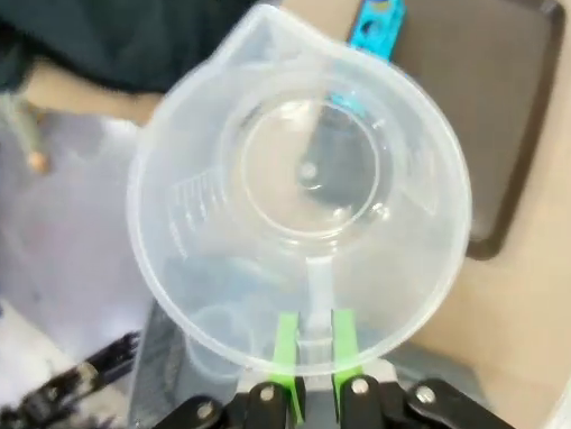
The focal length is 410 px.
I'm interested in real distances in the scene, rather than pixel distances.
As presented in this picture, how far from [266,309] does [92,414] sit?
2161mm

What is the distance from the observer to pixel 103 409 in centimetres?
181.5

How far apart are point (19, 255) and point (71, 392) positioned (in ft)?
4.74

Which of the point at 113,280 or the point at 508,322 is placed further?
the point at 113,280

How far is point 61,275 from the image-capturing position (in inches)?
77.44

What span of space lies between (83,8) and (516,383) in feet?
2.62

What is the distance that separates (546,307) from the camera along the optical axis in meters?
0.47

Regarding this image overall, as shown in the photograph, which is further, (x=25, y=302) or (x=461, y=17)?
(x=25, y=302)

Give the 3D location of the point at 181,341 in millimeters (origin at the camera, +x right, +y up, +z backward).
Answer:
(-166, -202, -613)

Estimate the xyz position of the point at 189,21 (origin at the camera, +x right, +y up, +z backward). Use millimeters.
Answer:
(-162, 327, -626)

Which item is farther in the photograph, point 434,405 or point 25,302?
point 25,302

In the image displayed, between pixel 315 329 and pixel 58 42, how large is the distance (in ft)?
1.79

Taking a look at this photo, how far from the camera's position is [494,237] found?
0.48m

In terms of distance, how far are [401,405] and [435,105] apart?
485mm

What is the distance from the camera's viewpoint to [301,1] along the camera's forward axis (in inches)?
22.44

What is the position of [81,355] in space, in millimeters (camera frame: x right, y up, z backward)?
(-1116, -762, -1940)

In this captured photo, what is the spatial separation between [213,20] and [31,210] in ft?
6.35

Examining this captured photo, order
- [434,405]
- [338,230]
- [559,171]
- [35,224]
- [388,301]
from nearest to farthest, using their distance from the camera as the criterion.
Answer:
[434,405] < [388,301] < [338,230] < [559,171] < [35,224]

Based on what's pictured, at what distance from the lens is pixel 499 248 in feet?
1.51

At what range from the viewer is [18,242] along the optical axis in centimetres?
209.7

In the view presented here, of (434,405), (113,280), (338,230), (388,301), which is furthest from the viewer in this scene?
(113,280)

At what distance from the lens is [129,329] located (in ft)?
5.95

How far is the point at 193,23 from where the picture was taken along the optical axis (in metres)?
0.64
